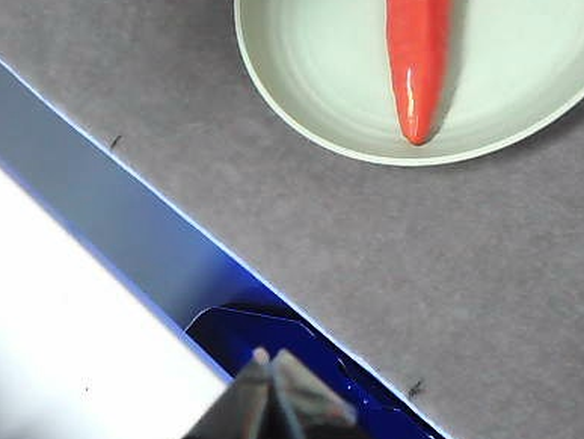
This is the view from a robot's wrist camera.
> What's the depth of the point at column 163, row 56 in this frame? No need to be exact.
40 cm
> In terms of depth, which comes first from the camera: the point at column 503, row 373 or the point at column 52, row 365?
the point at column 503, row 373
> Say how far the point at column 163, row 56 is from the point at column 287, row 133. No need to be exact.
9 cm
